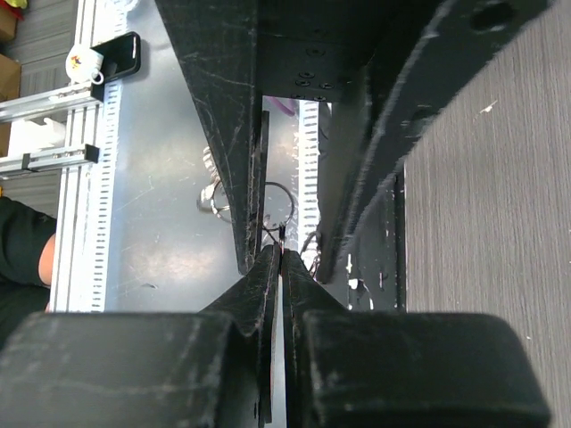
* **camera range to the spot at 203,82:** 0.084 metres
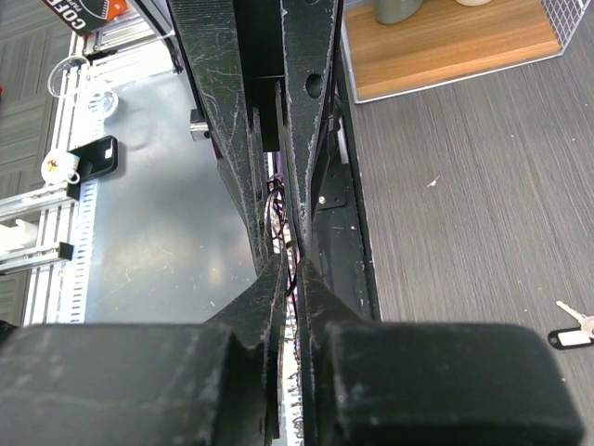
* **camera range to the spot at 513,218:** 0.468 metres
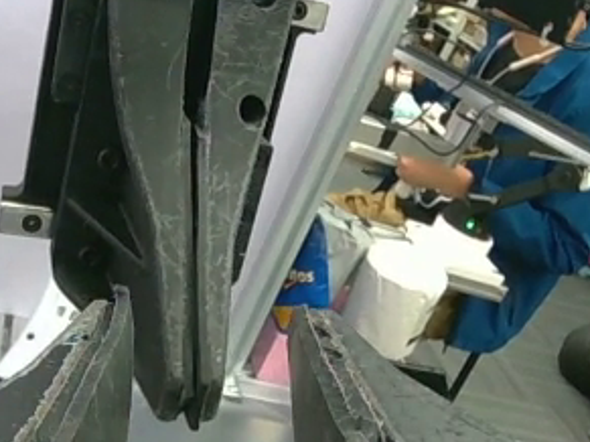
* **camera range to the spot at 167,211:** 0.186 metres
